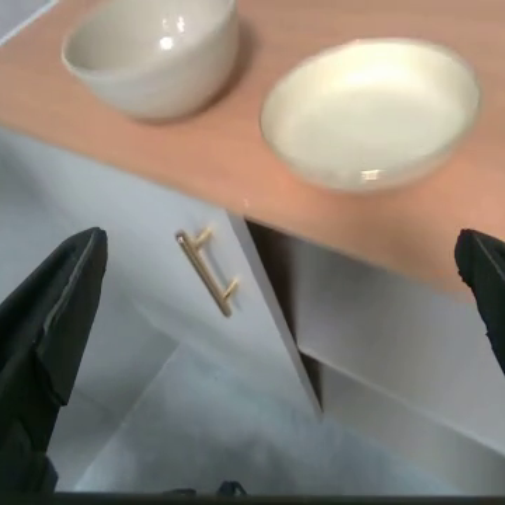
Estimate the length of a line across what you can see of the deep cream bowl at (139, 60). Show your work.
Actual size ≈ 12.4 cm
Endpoints: (63, 60), (234, 60)
Size in the image = 234 − 63 = 171 px
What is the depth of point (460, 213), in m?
0.24
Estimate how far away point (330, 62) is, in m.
0.32
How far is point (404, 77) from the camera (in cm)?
31.2
